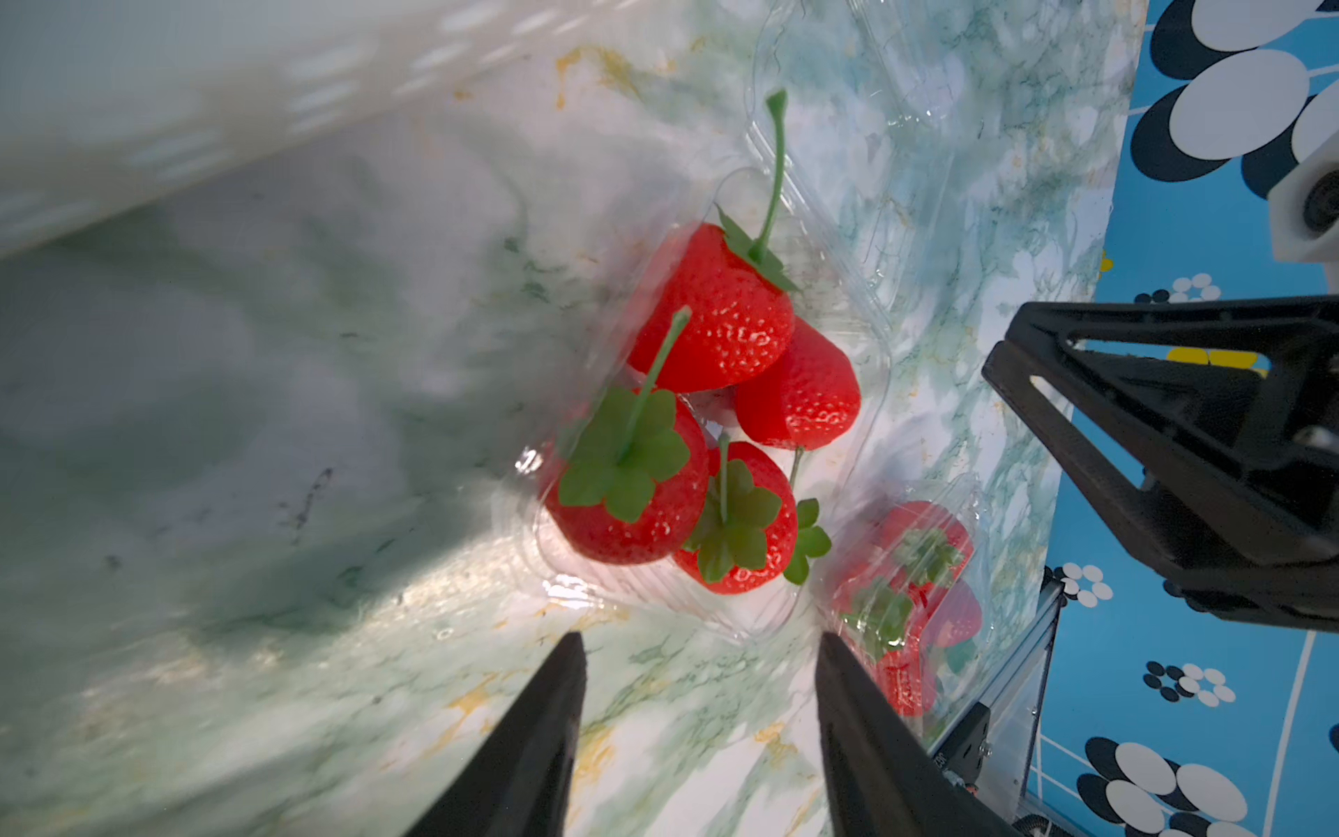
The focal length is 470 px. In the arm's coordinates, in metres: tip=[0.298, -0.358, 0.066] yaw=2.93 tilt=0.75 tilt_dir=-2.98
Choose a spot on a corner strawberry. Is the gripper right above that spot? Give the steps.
Corner strawberry: at (625, 501)
Going straight down, the gripper lands at: (573, 554)
Gap right in the image ~ -0.002 m
Gap up in the image ~ 0.026 m
Image right, in the arm's axes = (cos(yaw), sin(yaw)) = (cos(2.93), sin(2.93)) = (-0.978, 0.210)
Image up, in the arm's axes = (-sin(yaw), cos(yaw)) = (-0.210, -0.978)
Move = gap right * image right + gap up * image up = -0.002 * (-0.978, 0.210) + 0.026 * (-0.210, -0.978) = (-0.004, -0.026) m
Target = tip + move = (0.298, -0.358) + (-0.004, -0.026) = (0.294, -0.384) m
Length of the move = sqrt((-0.004)**2 + (-0.026)**2) = 0.026 m
Lined up (within 0.02 m)? 0.026 >= 0.02, so no
